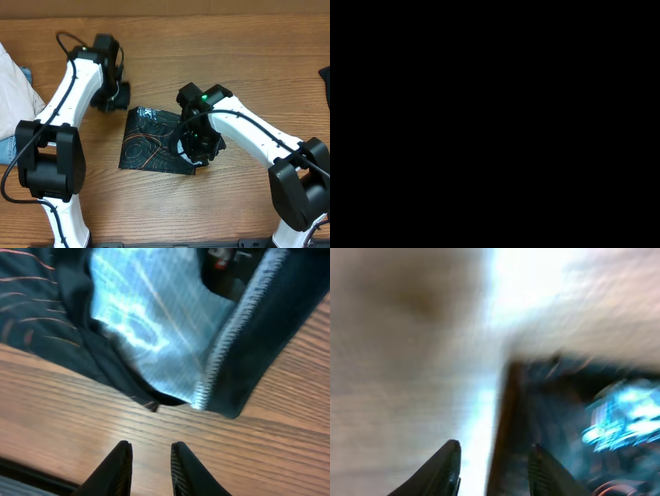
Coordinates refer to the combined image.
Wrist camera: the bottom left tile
From fingertips to the jersey at (8, 295), what's the distance? Round it.
Answer:
0.12 m
